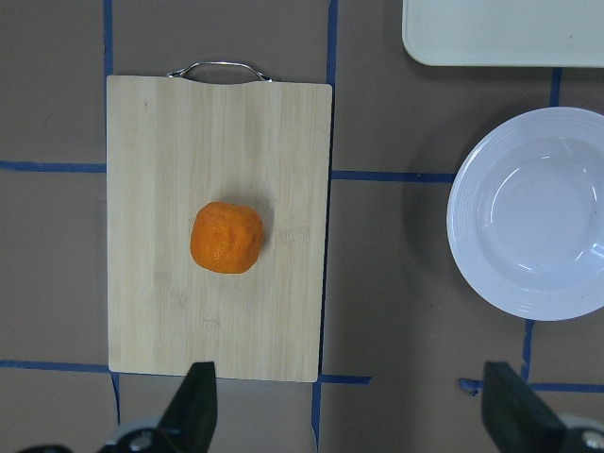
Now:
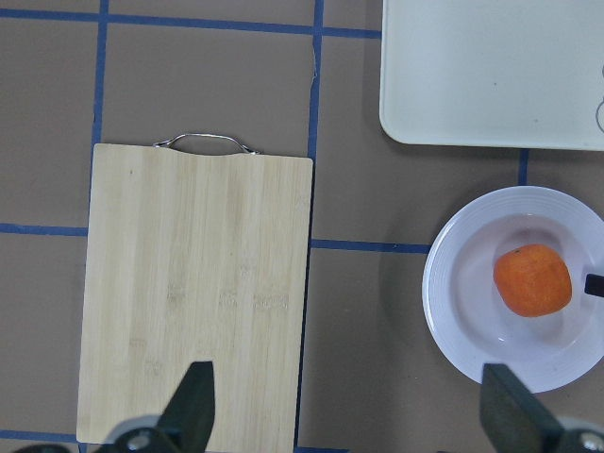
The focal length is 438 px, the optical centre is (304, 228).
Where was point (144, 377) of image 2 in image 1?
[171, 309]
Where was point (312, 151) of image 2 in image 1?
[331, 76]
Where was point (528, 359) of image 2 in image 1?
[555, 287]
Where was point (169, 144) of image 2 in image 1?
[183, 74]
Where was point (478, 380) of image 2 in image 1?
[502, 309]
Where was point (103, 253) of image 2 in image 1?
[123, 188]
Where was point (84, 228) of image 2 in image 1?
[103, 165]
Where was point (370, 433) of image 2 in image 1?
[393, 361]
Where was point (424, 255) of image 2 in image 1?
[448, 184]
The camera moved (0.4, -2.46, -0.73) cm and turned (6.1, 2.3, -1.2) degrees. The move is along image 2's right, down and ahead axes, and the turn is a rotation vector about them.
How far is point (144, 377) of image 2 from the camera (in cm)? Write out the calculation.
In image 1: (171, 309)
Lens distortion: small
With the camera's turn undone = (171, 309) rotated by (-6.1, -2.3, 1.2) degrees = (146, 357)
Disparity in y = 357 − 377 = -20 px
Pixels from centre = 357 − 228 = 129 px
Depth = (focal length × move down − pixels from centre × move ahead) ÷ disparity = (438 × (-2.46) − 129 × (-0.73)) ÷ (-20) = (-1077.48 − (-94.17)) ÷ (-20) = -983.31 ÷ (-20) = 49.2 cm
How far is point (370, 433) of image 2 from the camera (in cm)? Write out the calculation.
In image 1: (393, 361)
Lens distortion: small
With the camera's turn undone = (393, 361) rotated by (-6.1, -2.3, 1.2) degrees = (375, 414)
Disparity in y = 414 − 433 = -19 px
Pixels from centre = 414 − 228 = 186 px
Depth = (focal length × move down − pixels from centre × move ahead) ÷ disparity = (438 × (-2.46) − 186 × (-0.73)) ÷ (-19) = (-1077.48 − (-135.78)) ÷ (-19) = -941.7 ÷ (-19) = 49.6 cm
